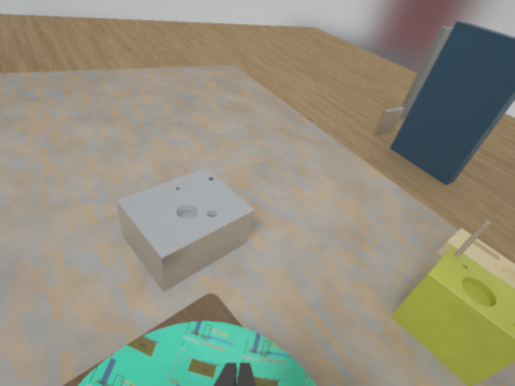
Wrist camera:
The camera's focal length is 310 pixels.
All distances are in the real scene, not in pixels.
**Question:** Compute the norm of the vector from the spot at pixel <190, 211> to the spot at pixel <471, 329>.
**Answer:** 28.3 cm

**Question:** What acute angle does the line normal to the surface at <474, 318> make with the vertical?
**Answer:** 90°

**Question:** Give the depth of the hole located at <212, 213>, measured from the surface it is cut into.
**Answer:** 0.7 cm

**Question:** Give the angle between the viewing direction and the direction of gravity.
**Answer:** 51°

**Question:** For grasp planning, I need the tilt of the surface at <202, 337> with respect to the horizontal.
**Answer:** 33°

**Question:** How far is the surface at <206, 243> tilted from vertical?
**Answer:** 0°

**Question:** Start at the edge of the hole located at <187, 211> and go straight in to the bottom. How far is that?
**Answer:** 0.8 cm

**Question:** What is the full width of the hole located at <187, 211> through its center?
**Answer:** 2.2 cm

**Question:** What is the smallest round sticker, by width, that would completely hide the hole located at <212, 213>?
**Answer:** 1.1 cm

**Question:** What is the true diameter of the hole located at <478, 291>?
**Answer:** 2.9 cm

